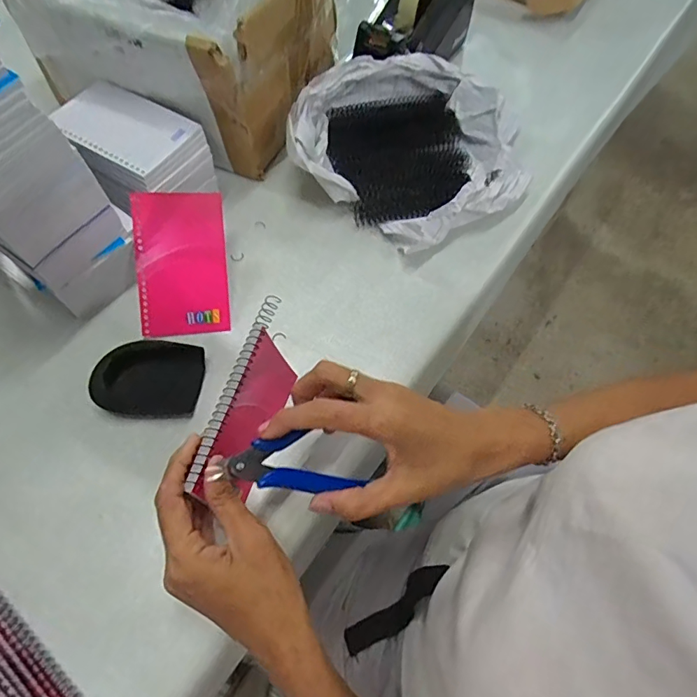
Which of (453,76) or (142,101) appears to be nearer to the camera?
(142,101)

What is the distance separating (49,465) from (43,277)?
0.516ft

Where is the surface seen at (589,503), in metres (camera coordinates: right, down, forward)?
(0.132, 0.085, 0.261)

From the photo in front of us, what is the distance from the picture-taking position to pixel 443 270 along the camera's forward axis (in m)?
0.491

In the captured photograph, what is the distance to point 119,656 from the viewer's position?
0.332 meters

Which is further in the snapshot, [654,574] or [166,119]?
[166,119]

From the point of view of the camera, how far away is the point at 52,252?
39.6cm

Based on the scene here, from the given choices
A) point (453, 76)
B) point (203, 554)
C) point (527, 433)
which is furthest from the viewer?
point (453, 76)

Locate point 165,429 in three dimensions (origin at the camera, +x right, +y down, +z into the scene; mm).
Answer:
(-157, 69, 410)

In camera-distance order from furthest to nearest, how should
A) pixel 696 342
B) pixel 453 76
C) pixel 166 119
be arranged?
pixel 696 342 > pixel 453 76 > pixel 166 119

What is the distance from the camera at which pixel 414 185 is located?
553 mm

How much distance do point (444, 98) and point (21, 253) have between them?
0.491 metres

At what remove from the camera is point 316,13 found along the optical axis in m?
0.527

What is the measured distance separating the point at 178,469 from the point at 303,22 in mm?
473

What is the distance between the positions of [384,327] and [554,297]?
130.0 cm

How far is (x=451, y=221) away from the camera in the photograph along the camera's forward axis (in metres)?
0.486

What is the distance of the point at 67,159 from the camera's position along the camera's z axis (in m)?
0.360

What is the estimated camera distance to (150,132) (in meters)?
0.463

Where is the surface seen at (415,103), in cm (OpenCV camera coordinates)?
(8.2, -30.0, 58.6)

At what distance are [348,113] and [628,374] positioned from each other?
1.244 m

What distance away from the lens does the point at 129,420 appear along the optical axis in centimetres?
41.2

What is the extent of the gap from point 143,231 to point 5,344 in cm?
17.0
